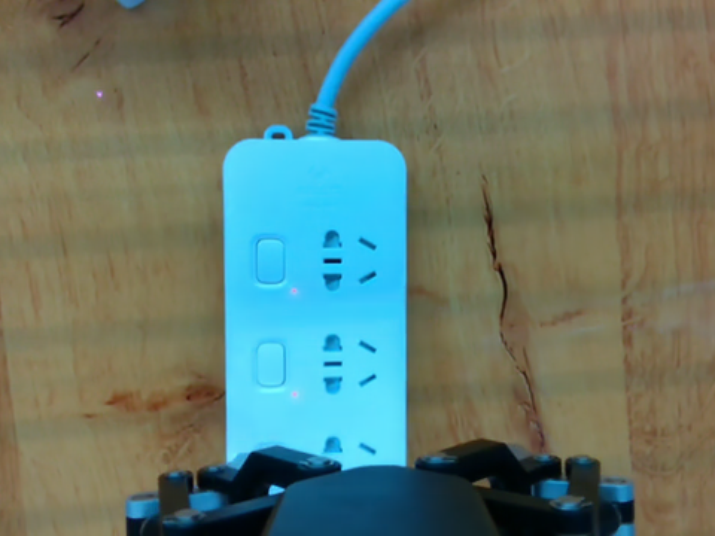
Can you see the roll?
no
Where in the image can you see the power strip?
(315,283)
